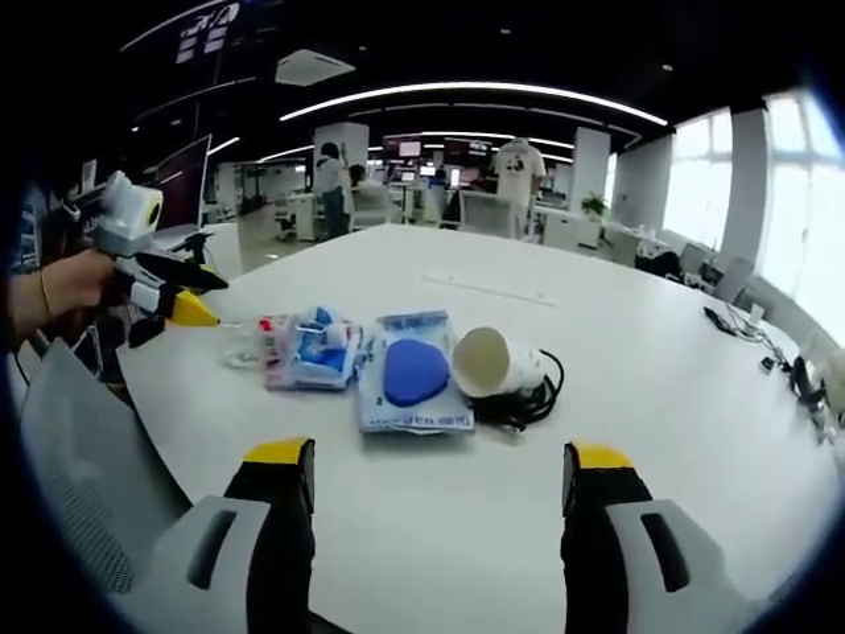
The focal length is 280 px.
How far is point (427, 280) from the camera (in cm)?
59.7
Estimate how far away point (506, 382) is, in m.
0.241
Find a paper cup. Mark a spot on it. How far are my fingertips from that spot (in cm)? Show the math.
Where the fingertips would meet: at (458, 435), depth ≈ 12.8 cm
Paper cup: at (491, 366), depth ≈ 25.1 cm
Forward = object depth − fingertip depth = 25.1 − 12.8 = 12.3 cm
Right of the fingertips ≈ 4.1 cm
Down from the fingertips ≈ -1.4 cm
Distance = √(forward² + right² + down²) = √(12.3² + 4.1² + (-1.4)²) = 13.0 cm
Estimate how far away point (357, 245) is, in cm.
86.3
